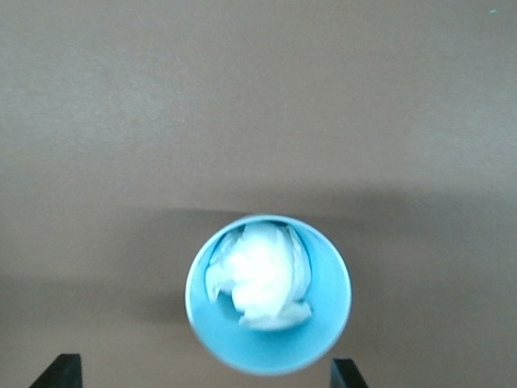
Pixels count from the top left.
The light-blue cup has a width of 8.4 cm.
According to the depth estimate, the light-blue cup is 21.7 cm from the camera.
